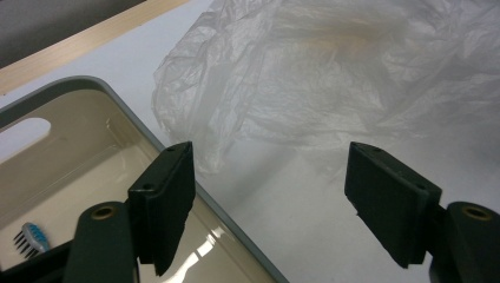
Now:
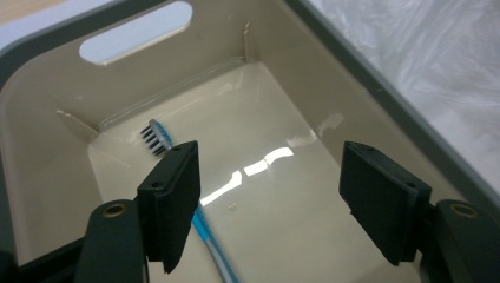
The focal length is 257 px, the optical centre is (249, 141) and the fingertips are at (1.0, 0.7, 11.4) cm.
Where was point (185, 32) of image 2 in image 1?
[50, 137]
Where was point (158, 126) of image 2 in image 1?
[31, 229]
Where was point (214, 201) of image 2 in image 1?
out of view
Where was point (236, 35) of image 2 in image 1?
[103, 130]
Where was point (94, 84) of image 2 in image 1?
out of view
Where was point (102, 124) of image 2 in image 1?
out of view
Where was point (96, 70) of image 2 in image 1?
out of view
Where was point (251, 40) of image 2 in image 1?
[118, 130]
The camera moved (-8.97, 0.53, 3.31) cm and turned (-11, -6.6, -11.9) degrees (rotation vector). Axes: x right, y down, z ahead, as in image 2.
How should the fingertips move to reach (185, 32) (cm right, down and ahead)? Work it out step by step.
Same point in image 1: (50, 137)
Lens distortion: small
Corrected for the turn = (50, 137) rotated by (11, 6.6, 11.9) degrees = (97, 53)
Shift in x = 97 - 185 = -88 px
Pixels from centre = 97 - 249 = -152 px
Depth = (focal length × move right - pixels from centre × move ahead) / shift = (257 × (-8.97) - (-152) × 3.31) / (-88) = (-2305.29 - (-503.12)) / (-88) = -1802.17 / (-88) = 20.5 cm
Right of the camera = (x - centre x) × depth / focal length = (185 - 249) × 20.5 / 257 = -5.1 cm
Down from the camera = (y - centre y) × depth / focal length = (32 - 141) × 20.5 / 257 = -8.7 cm
From the fingertips = (right, down, depth) - fingertips = (-5.1, -8.7, 20.5) - (1.0, 0.7, 11.4) = (-6.1, -9.4, 9.1) cm
If I closed now, would that point be between the fingertips? no
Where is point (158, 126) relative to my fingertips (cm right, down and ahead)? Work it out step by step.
Same point in image 1: (31, 229)
Lens distortion: small
Corrected for the turn = (31, 229) rotated by (11, 6.6, 11.9) degrees = (76, 134)
Shift in x = 76 - 158 = -82 px
Pixels from centre = 76 - 249 = -173 px
Depth = (focal length × move right - pixels from centre × move ahead) / shift = (257 × (-8.97) - (-173) × 3.31) / (-82) = (-2305.29 - (-572.63)) / (-82) = -1732.66 / (-82) = 21.1 cm
Right of the camera = (x - centre x) × depth / focal length = (158 - 249) × 21.1 / 257 = -7.5 cm
Down from the camera = (y - centre y) × depth / focal length = (126 - 141) × 21.1 / 257 = -1.2 cm
From the fingertips = (right, down, depth) - fingertips = (-7.5, -1.2, 21.1) - (1.0, 0.7, 11.4) = (-8.5, -1.9, 9.7) cm
If I closed now, would that point be between the fingertips? no
